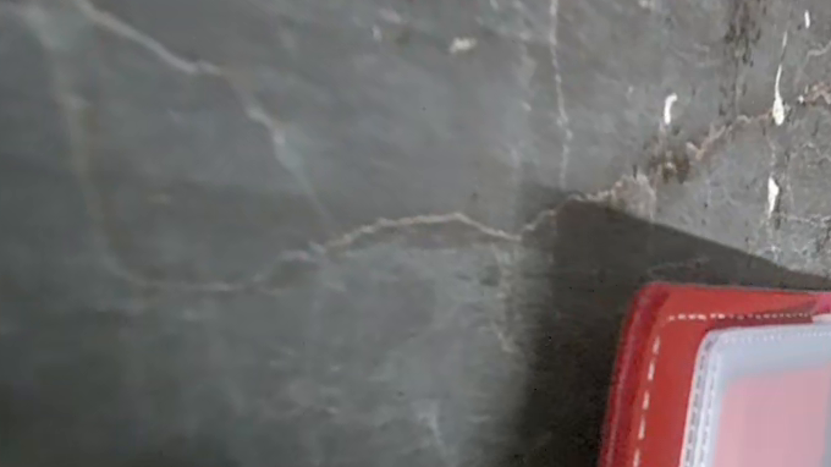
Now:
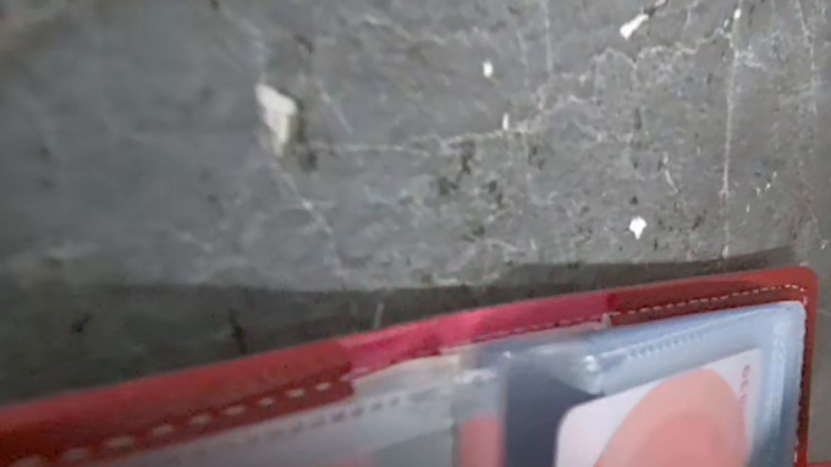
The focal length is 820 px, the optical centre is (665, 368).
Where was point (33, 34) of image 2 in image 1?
[713, 145]
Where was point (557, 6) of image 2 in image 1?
out of view
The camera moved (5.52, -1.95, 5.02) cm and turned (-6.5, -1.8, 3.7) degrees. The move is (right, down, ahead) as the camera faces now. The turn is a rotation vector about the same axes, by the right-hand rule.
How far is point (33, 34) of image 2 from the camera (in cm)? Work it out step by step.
Same point in image 1: (713, 145)
Lens distortion: small, but non-square pixels can throw off triangulation
Depth by eye ≈ 6.1 cm
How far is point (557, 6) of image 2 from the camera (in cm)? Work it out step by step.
Same point in image 1: out of view, so can't triangulate
Depth by eye ≈ 10.2 cm
